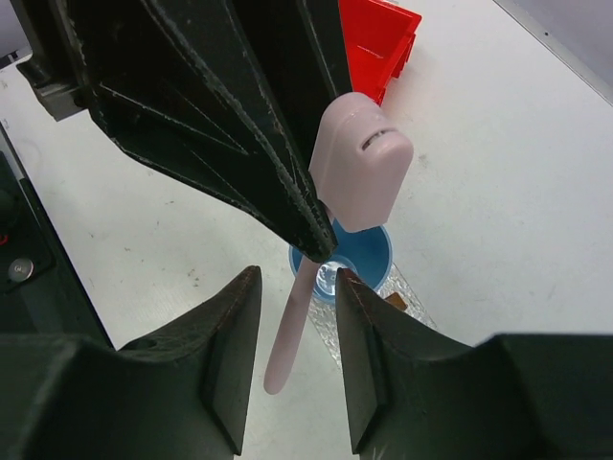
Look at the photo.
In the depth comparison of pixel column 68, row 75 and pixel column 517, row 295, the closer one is pixel column 68, row 75.
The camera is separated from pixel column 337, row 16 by 10 cm.
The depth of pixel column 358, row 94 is 9 cm.
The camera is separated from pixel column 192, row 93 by 10 cm.
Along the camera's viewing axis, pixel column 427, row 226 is 46 cm out.
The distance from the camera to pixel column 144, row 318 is 44 cm.
